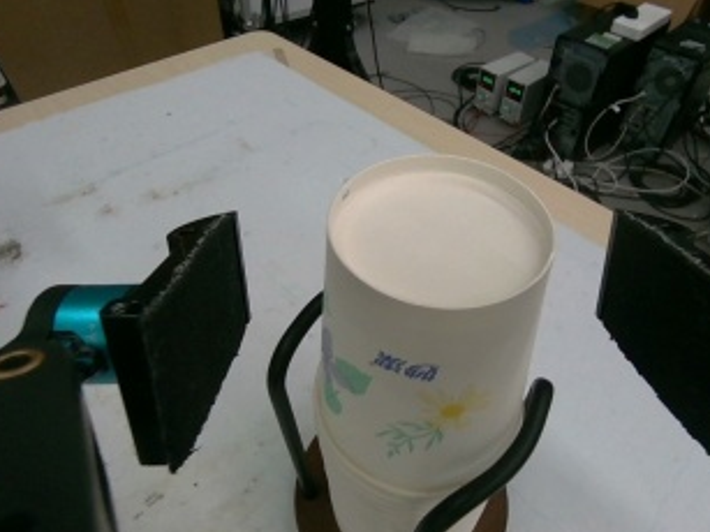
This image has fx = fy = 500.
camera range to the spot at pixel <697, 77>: 138.2 centimeters
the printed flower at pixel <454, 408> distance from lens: 13.1 centimeters
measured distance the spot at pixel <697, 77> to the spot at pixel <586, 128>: 31.9 centimeters
